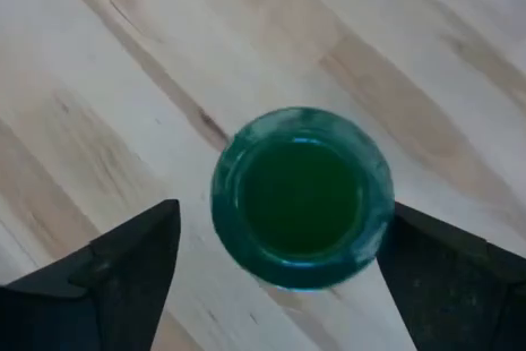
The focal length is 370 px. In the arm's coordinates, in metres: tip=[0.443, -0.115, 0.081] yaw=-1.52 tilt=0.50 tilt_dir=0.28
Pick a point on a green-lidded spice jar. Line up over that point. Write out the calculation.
Green-lidded spice jar: pixel (301, 197)
Going straight down, the gripper lands at: (277, 214)
Gap right in the picture ≈ 0.006 m
Gap up in the picture ≈ 0.005 m
Picture right, in the arm's axes = (cos(yaw), sin(yaw)) = (cos(-1.52), sin(-1.52)) = (0.051, -0.999)
Picture up, in the arm's axes = (-sin(yaw), cos(yaw)) = (0.999, 0.051)
Move = gap right × picture right + gap up × picture up = 0.006 × (0.051, -0.999) + 0.005 × (0.999, 0.051) = (0.005, -0.006) m
Target = tip + move = (0.443, -0.115) + (0.005, -0.006) = (0.448, -0.121) m
Length of the move = √(0.005² + (-0.006)²) = 0.008 m
Lined up before moving (within 0.02 m)? 0.008 < 0.02, so yes
